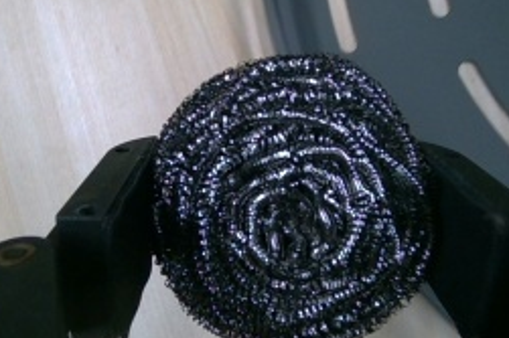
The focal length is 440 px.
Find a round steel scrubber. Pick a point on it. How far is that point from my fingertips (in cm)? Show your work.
Where the fingertips would meet: pixel (271, 160), depth ~ 11.2 cm
Round steel scrubber: pixel (295, 219), depth ~ 6.5 cm
Forward = object depth - fingertip depth = 6.5 - 11.2 = -4.7 cm
Right of the fingertips ~ 0.0 cm
Down from the fingertips ~ 0.6 cm
Total distance = sqrt(forward**2 + right**2 + down**2) = sqrt((-4.7)**2 + 0.0**2 + 0.6**2) = 4.7 cm
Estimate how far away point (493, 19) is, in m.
0.179
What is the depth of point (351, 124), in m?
0.067
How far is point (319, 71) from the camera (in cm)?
7.1
